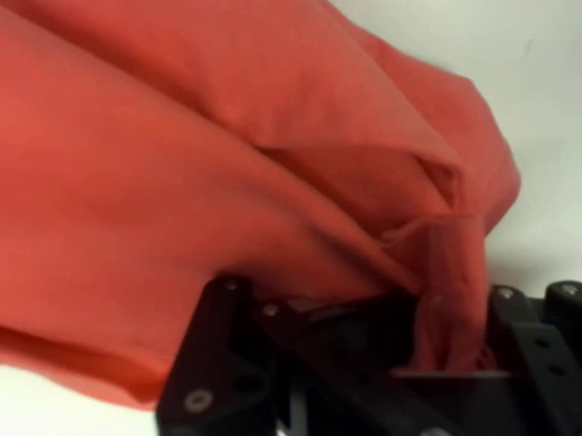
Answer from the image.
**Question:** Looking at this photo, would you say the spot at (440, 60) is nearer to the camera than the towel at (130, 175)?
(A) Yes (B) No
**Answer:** B

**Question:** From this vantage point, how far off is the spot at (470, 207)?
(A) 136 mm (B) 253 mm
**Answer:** A

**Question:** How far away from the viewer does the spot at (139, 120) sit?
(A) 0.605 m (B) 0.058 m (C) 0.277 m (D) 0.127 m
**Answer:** D

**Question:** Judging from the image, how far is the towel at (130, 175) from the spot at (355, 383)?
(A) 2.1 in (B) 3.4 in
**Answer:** B

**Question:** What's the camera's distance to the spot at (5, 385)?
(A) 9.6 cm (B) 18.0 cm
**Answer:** B

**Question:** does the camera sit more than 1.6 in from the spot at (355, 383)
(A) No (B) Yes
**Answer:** B

